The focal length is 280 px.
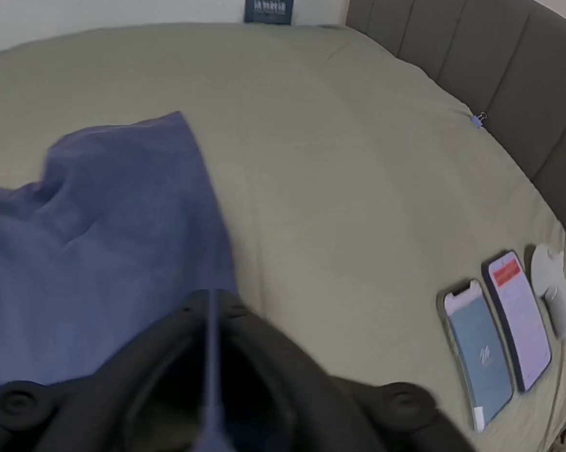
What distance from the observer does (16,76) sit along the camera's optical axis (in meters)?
0.286

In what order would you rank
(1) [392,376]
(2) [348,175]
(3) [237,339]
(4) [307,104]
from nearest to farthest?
(3) [237,339] < (1) [392,376] < (2) [348,175] < (4) [307,104]

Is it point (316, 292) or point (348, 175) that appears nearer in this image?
point (316, 292)

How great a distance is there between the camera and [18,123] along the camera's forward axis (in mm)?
226

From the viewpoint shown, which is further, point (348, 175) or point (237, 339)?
point (348, 175)

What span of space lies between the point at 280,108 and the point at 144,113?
189mm

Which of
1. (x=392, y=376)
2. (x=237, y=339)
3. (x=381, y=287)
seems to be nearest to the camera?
(x=237, y=339)

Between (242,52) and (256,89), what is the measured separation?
17.5 centimetres

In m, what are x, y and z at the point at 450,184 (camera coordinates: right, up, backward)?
(0.240, 0.046, -0.349)

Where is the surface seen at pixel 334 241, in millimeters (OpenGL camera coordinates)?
(47, -15, -254)

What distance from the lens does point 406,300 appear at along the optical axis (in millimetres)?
237

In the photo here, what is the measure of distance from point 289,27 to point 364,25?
24.2cm

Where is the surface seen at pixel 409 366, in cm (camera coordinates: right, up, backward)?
(10.8, -11.6, -19.9)

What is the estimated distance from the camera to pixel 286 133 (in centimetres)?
33.0

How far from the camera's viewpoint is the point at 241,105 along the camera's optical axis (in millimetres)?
349

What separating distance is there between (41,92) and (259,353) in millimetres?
483

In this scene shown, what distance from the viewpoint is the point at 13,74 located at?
0.947 feet

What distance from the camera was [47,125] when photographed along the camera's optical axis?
239 millimetres

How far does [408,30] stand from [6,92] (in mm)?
884

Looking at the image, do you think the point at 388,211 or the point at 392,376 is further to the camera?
the point at 388,211

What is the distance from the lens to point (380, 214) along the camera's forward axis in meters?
0.288

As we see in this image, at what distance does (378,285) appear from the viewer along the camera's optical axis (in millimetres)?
238

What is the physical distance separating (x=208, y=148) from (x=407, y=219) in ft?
0.769
